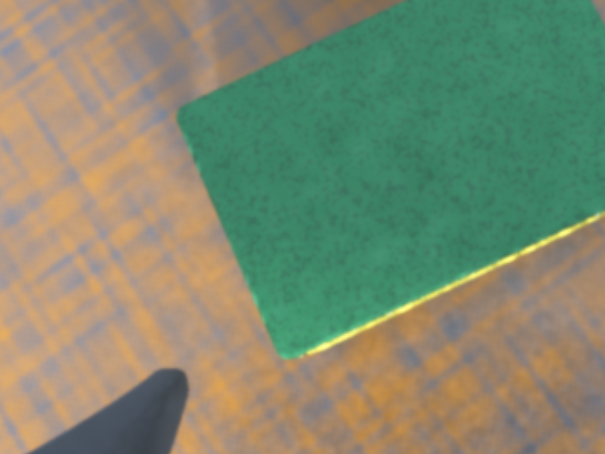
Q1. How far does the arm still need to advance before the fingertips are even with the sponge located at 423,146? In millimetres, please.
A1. 15 millimetres

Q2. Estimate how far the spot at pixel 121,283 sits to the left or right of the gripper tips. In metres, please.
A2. 0.075 metres left

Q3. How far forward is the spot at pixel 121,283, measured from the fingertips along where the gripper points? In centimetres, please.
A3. 4.2 centimetres

